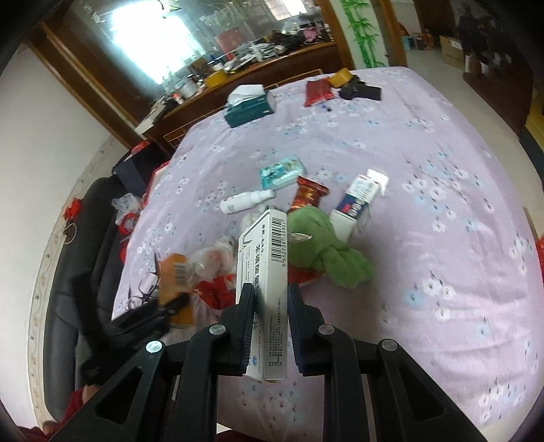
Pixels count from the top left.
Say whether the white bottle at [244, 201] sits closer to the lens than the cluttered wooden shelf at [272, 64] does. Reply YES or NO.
YES.
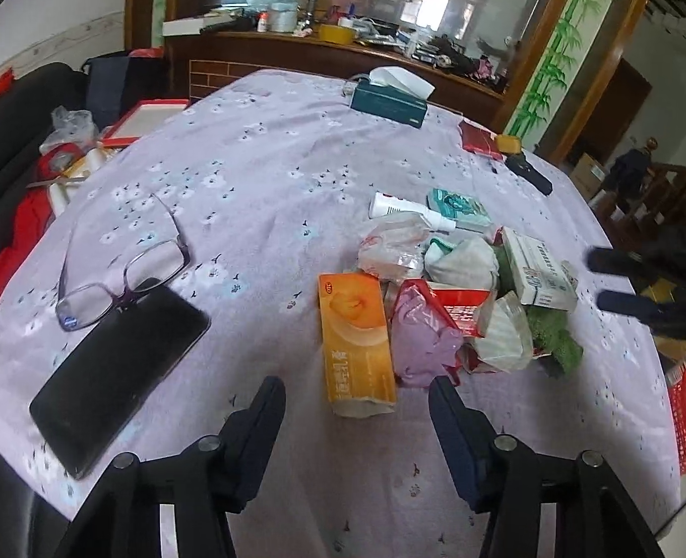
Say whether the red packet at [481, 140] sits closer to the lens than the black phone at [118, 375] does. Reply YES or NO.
NO.
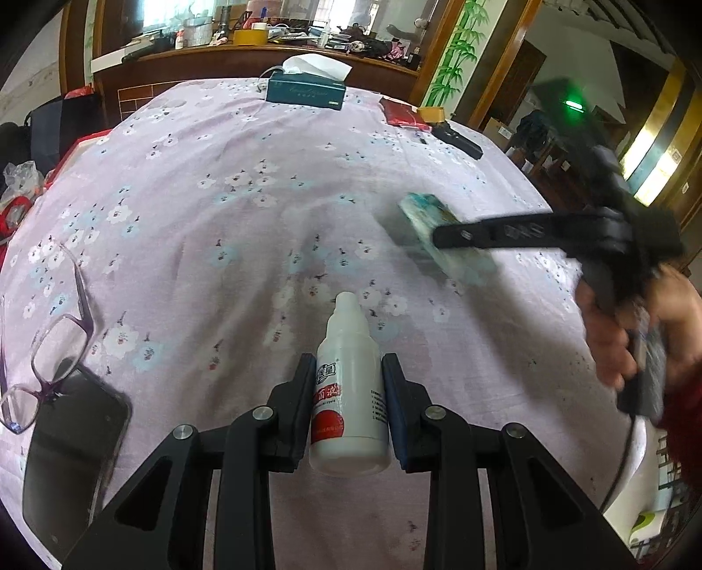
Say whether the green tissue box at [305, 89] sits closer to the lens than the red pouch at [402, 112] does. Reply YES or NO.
YES.
